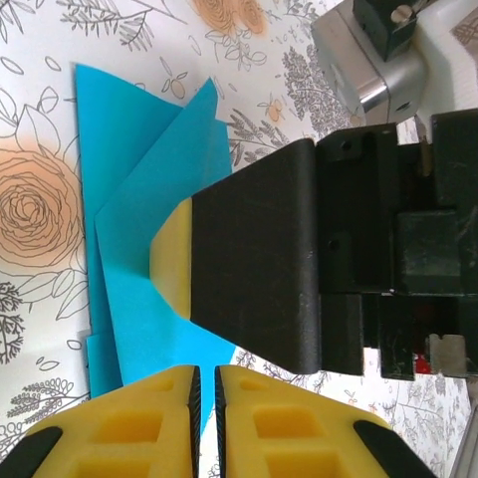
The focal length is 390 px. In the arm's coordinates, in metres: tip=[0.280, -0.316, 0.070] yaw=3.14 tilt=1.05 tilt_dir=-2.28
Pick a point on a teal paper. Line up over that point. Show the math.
Teal paper: at (187, 159)
Spot straight below the gripper: (86, 373)
Error right in the picture ≈ 0.039 m
Error up in the picture ≈ 0.089 m
Picture right, in the arm's axes = (cos(yaw), sin(yaw)) = (cos(3.14), sin(3.14)) = (-1.000, 0.002)
Picture up, in the arm's axes = (-sin(yaw), cos(yaw)) = (-0.002, -1.000)
Move = error right · picture right + error up · picture up = 0.039 · (-1.000, 0.002) + 0.089 · (-0.002, -1.000) = (-0.039, -0.089) m
Goal = tip + move = (0.280, -0.316) + (-0.039, -0.089) = (0.241, -0.405) m
Distance to move = √((-0.039)² + (-0.089)²) = 0.097 m
Lined up already (within 0.02 m)? 0.097 ≥ 0.02, so no
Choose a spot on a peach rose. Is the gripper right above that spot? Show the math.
Peach rose: at (21, 201)
Spot straight below the gripper: (86, 373)
Error right in the picture ≈ -0.028 m
Error up in the picture ≈ 0.053 m
Picture right, in the arm's axes = (cos(yaw), sin(yaw)) = (cos(3.14), sin(3.14)) = (-1.000, 0.002)
Picture up, in the arm's axes = (-sin(yaw), cos(yaw)) = (-0.002, -1.000)
Move = error right · picture right + error up · picture up = -0.028 · (-1.000, 0.002) + 0.053 · (-0.002, -1.000) = (0.028, -0.053) m
Goal = tip + move = (0.280, -0.316) + (0.028, -0.053) = (0.308, -0.369) m
Distance to move = √(0.028² + (-0.053)²) = 0.060 m
Lined up (within 0.02 m)? 0.060 ≥ 0.02, so no
